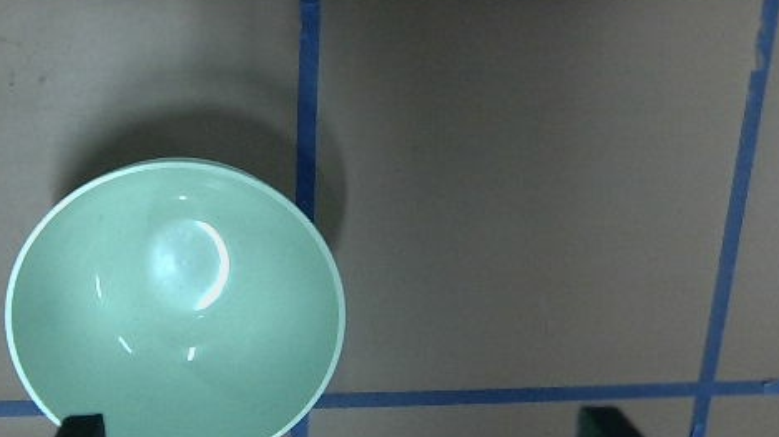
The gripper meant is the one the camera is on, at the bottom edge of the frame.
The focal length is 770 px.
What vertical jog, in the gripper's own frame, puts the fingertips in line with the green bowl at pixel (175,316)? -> 50 millimeters down.
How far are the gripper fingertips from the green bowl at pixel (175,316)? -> About 232 millimeters.
